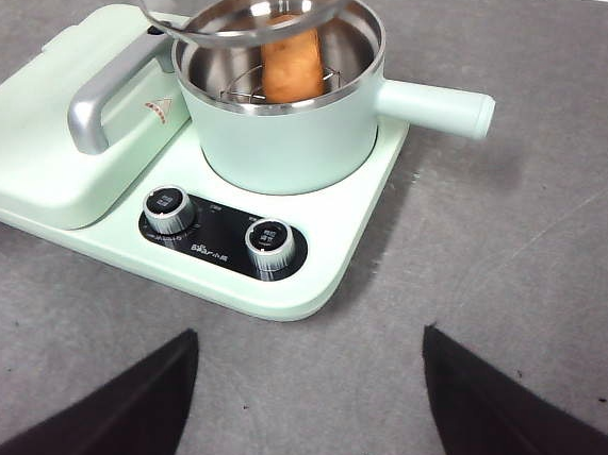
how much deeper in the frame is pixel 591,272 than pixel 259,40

about 2.1 inches

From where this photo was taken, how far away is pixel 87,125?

about 13.9 inches

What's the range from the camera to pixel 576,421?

about 3.1 inches

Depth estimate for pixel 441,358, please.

about 4.1 inches

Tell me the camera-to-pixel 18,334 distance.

about 15.0 inches

